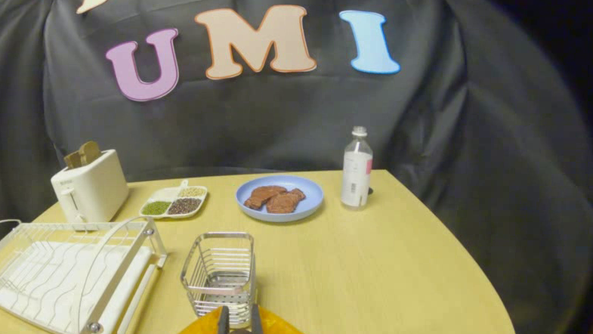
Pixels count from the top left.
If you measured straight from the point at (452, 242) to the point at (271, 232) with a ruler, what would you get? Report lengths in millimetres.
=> roughly 414 mm
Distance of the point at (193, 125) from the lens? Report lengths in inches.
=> roughly 32.8 in
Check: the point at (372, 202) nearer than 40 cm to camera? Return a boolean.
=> false
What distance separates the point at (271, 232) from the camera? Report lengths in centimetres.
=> roughly 48.9 cm
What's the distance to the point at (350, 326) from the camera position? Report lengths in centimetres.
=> roughly 27.7 cm
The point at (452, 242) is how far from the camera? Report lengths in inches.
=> roughly 17.9 in
